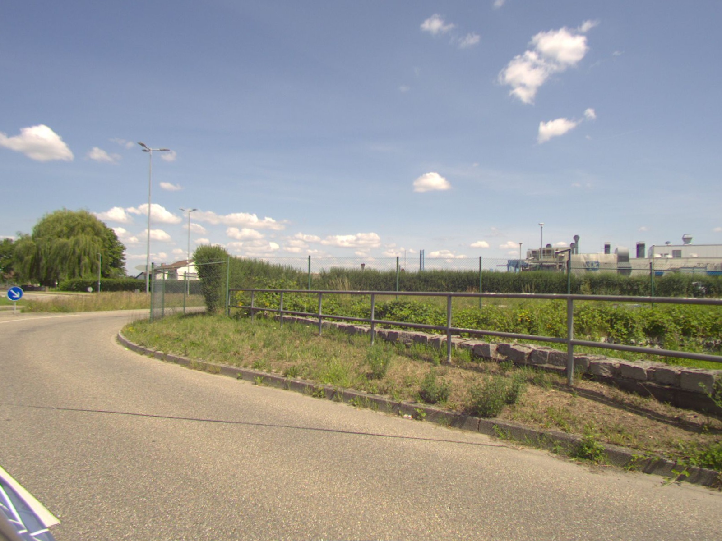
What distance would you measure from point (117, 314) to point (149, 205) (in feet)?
29.5

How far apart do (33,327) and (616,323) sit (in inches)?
746

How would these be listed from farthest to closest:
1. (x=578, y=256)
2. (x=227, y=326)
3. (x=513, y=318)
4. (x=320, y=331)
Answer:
(x=578, y=256)
(x=513, y=318)
(x=227, y=326)
(x=320, y=331)

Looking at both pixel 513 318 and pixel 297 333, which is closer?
pixel 297 333

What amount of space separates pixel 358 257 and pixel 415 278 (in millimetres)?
18347

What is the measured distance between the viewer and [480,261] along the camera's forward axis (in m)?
14.9

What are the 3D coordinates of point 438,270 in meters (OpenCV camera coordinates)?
(5.72, 0.02, 33.13)

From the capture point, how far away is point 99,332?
1408 centimetres

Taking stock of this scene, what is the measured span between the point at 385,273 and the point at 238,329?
2145cm

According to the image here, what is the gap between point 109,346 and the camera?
10599 mm

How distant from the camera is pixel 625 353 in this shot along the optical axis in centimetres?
1167

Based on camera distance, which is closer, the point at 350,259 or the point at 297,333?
the point at 297,333

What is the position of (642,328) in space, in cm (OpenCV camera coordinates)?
(841, 169, 1348)

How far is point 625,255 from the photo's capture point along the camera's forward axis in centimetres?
7037

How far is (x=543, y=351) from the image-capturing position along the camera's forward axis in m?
11.4

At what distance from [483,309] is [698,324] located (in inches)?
265

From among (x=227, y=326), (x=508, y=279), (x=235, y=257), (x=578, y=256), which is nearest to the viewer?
(x=227, y=326)

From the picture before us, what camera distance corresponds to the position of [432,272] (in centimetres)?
3313

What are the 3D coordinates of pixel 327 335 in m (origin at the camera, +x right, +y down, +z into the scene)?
(-0.69, 1.32, 9.36)

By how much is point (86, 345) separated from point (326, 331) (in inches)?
233

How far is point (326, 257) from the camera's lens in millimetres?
14904

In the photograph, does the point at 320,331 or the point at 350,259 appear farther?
the point at 350,259

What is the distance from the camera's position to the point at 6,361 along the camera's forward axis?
27.2 ft
